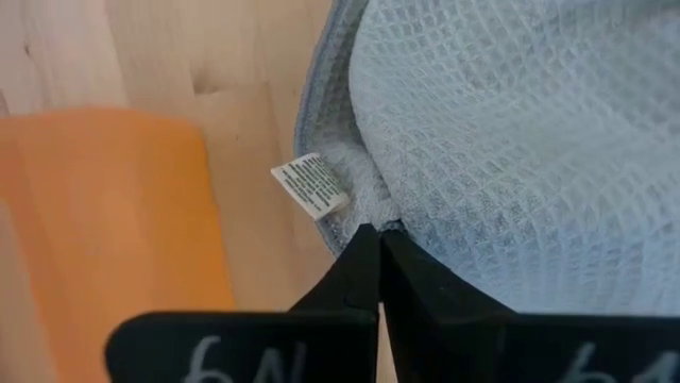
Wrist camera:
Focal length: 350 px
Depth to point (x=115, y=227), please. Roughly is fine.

Somewhere near 22 centimeters.

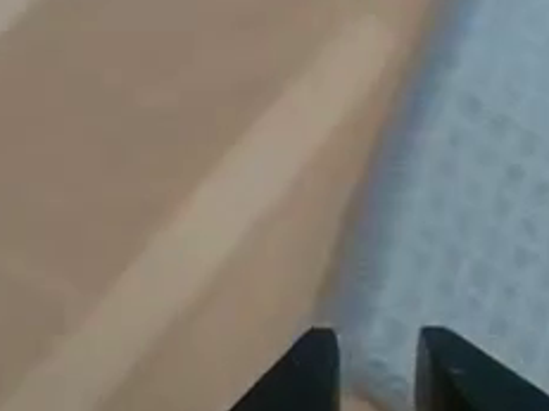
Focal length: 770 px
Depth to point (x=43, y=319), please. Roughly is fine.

Somewhere near 13 centimeters.

